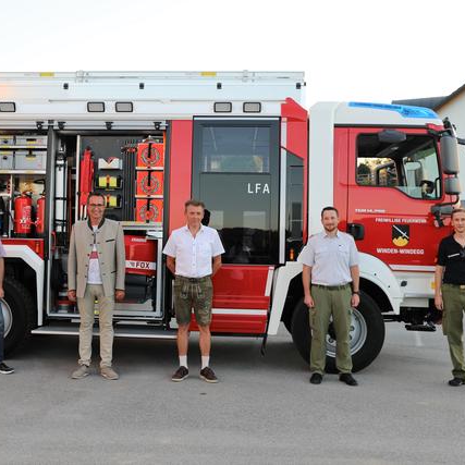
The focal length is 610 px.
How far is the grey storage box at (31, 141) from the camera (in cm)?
728.5
